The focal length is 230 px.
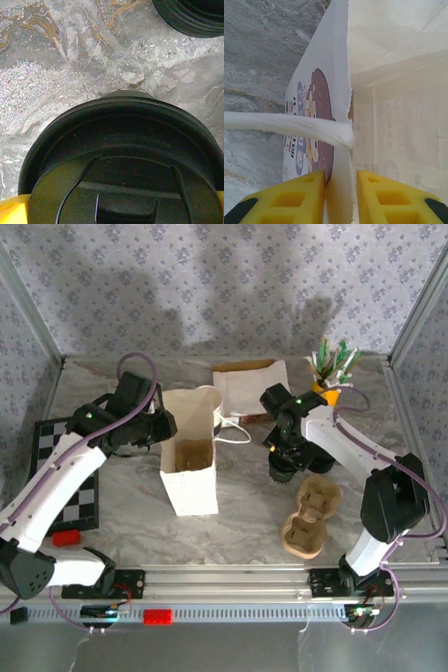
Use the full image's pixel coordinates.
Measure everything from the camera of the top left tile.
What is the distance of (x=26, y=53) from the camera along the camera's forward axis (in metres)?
0.19

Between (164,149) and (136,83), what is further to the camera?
(136,83)

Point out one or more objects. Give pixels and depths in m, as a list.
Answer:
- black round lid [125, 154]: 0.073 m

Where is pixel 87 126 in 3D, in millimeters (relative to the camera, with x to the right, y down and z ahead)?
(-9, 5, 85)

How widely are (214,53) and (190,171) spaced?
0.13 metres

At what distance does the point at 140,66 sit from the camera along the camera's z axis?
18.5 cm

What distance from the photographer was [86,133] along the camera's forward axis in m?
0.08

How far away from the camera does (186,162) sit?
0.07 m

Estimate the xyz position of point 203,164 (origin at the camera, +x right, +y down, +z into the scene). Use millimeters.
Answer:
(34, 19, 82)

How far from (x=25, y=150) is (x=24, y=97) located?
0.05 m

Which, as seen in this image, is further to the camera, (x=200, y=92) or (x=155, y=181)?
(x=200, y=92)

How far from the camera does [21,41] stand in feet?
0.62

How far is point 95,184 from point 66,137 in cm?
2.1

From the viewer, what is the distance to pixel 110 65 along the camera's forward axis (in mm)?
187

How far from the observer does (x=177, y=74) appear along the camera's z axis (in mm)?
183

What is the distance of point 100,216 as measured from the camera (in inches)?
3.26

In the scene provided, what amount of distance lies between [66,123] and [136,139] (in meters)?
0.03
